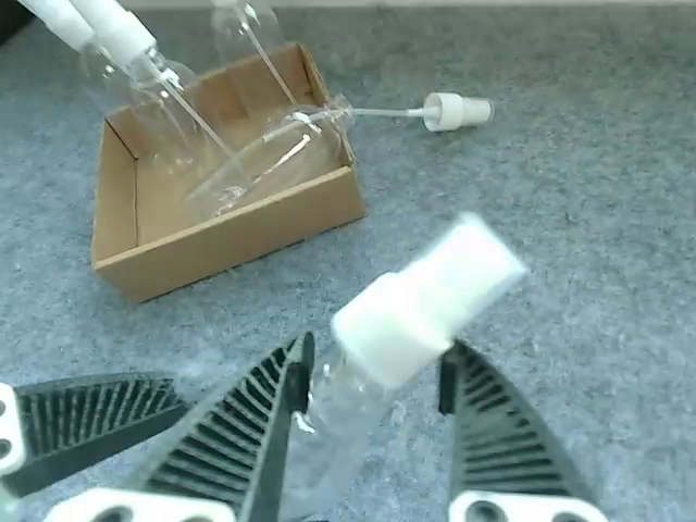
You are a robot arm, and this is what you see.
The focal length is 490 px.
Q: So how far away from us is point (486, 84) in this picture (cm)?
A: 34.1 cm
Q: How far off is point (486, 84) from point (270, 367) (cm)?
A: 29.0 cm
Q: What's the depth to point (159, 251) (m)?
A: 0.266 m
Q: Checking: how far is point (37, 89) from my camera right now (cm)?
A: 49.4 cm
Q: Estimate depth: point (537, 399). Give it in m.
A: 0.215 m
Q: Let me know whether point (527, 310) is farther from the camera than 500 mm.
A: no
